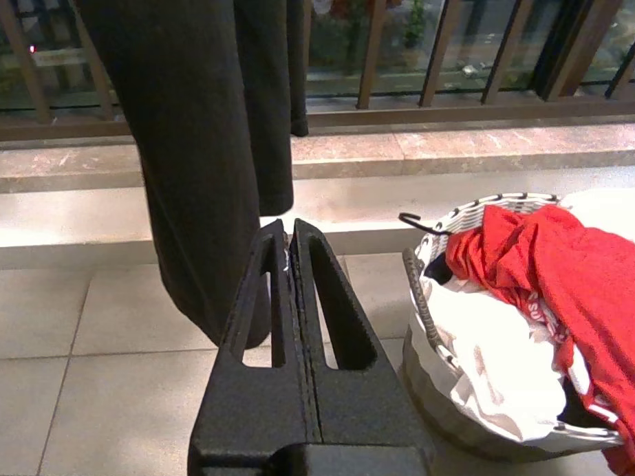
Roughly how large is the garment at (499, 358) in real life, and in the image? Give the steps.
Actual size ≈ 19.9 cm
Endpoints: (481, 287), (520, 441)
Size in pixels = √((520 − 481)² + (441 − 287)²) = 159 px
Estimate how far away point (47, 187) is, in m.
0.91
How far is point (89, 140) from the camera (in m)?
0.95
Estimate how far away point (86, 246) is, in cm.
106.9
